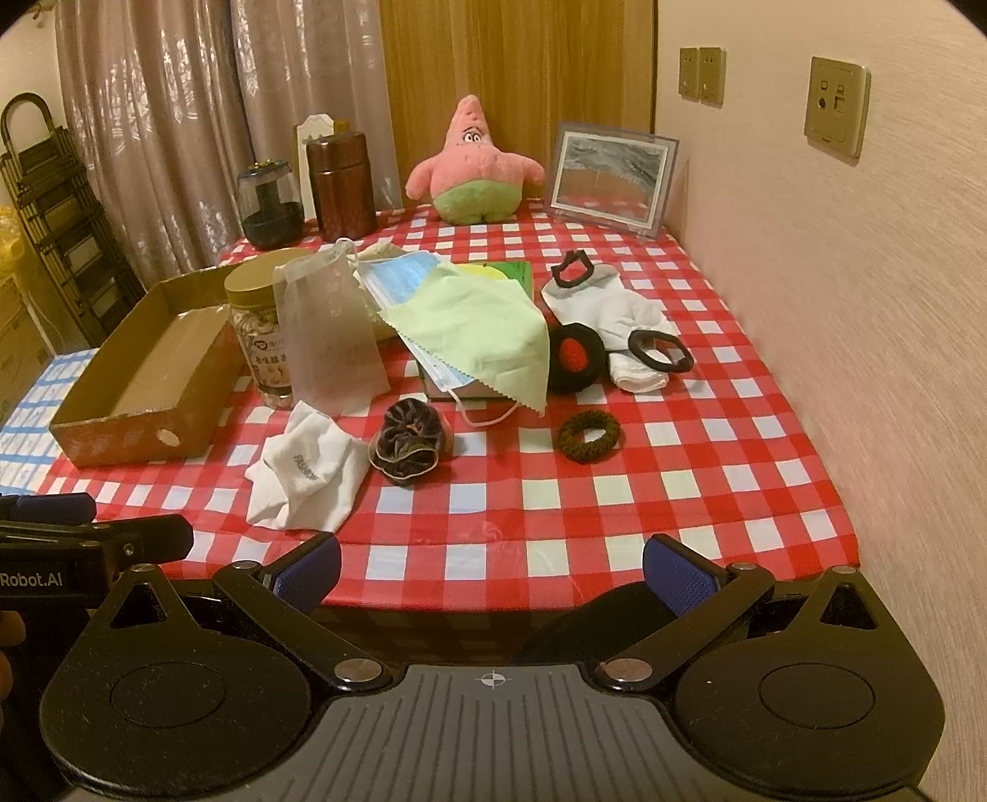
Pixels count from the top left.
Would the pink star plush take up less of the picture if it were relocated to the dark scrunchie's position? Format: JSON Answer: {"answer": "no"}
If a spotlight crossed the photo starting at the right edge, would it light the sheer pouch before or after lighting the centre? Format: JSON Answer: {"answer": "after"}
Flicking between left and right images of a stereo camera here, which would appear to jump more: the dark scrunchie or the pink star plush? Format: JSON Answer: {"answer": "the dark scrunchie"}
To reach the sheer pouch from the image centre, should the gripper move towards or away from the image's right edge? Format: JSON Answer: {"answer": "away from"}
